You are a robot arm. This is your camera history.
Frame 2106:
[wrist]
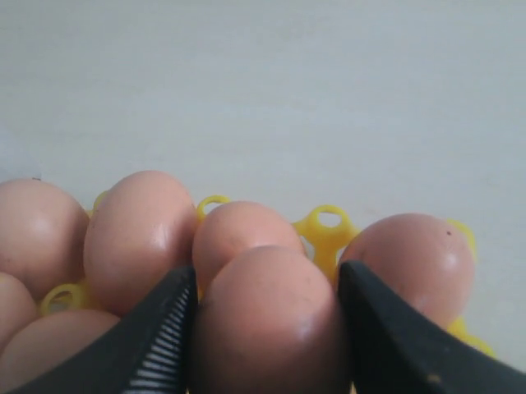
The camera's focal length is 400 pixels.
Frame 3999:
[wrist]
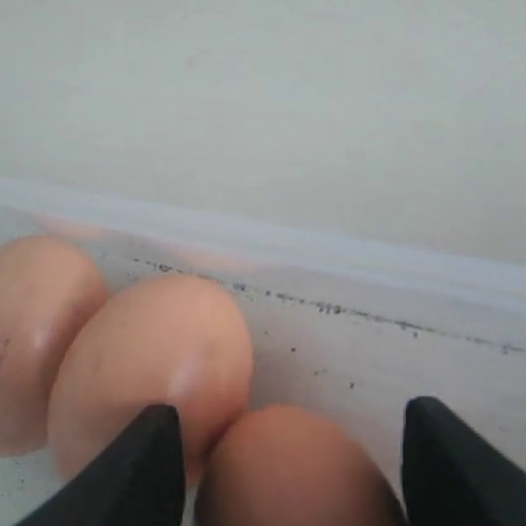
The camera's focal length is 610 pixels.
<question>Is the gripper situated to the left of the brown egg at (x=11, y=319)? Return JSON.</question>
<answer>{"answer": false}</answer>
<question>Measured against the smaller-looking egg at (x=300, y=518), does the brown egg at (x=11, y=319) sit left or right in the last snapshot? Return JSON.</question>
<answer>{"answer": "left"}</answer>
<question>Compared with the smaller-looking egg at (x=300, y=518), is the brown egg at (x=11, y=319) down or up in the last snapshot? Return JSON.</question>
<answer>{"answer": "up"}</answer>
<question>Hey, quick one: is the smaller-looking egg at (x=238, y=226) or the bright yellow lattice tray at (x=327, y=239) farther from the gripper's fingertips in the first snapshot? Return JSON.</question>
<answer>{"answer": "bright yellow lattice tray"}</answer>
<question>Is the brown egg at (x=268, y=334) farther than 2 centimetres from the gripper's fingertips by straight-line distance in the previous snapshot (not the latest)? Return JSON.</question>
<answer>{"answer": true}</answer>
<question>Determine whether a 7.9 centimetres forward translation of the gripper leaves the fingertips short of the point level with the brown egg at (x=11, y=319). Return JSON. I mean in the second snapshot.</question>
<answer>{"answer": false}</answer>
